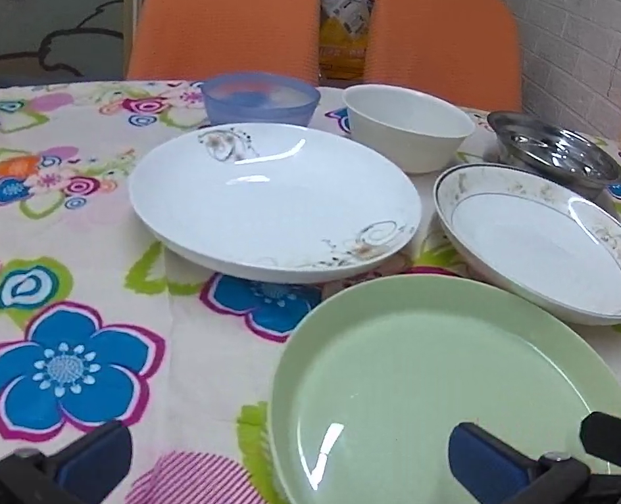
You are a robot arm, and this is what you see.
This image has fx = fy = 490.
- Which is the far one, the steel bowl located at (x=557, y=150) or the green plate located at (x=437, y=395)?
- The steel bowl is the farther one.
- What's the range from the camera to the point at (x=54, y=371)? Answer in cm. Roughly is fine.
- 20 centimeters or so.
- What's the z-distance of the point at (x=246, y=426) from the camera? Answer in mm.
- The depth is 192 millimeters.
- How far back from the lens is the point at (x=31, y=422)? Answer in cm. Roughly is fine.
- The point at (x=31, y=422) sits about 17 centimeters away.
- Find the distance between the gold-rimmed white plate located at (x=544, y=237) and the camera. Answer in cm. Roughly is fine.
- Close to 36 centimeters.
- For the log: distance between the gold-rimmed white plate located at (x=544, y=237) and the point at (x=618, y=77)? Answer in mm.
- roughly 764 millimeters
